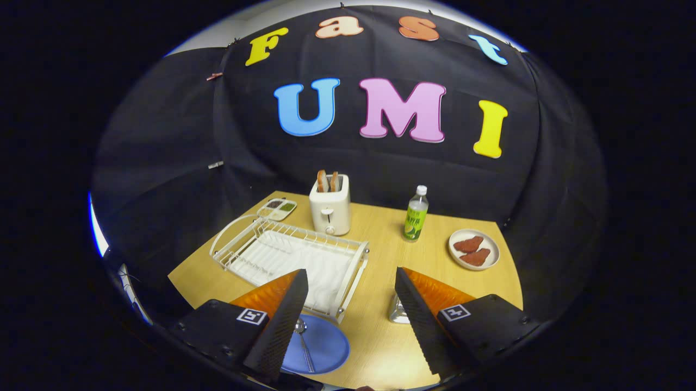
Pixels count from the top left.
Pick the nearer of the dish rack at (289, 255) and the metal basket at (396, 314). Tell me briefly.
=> The nearer one is the metal basket.
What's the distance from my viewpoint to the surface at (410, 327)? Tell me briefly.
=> Somewhere near 27.5 cm.
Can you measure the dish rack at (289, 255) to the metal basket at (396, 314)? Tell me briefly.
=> About 35.2 cm.
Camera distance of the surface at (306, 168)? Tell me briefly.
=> 82.9 cm, roughly.
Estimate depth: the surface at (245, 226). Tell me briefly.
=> About 61.6 cm.
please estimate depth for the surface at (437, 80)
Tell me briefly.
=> Roughly 48.2 cm.
